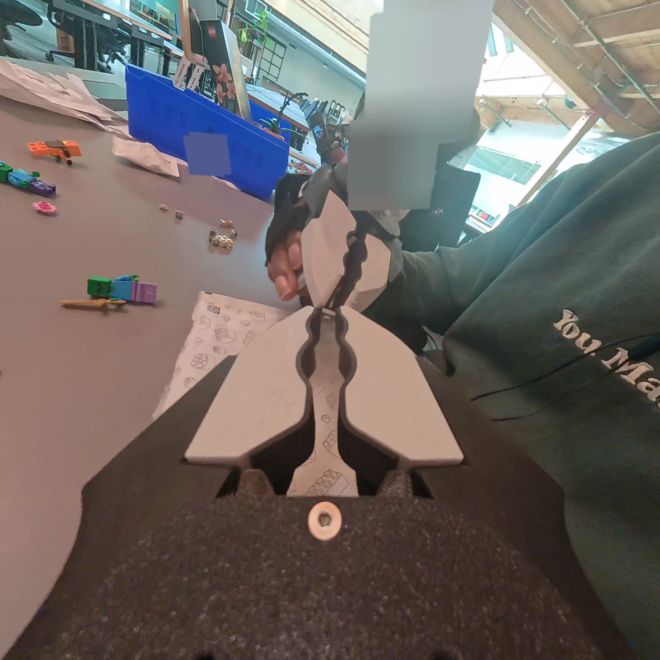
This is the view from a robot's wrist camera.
- farther one between the pink flower at (44, 207) and the spot at pixel (367, 286): pink flower at (44, 207)
- farther one between the white paper bag at (229, 339) and the dark green sleeve at (474, 282): dark green sleeve
- farther one between the grey table at (107, 374) and the spot at pixel (426, 243): spot at pixel (426, 243)
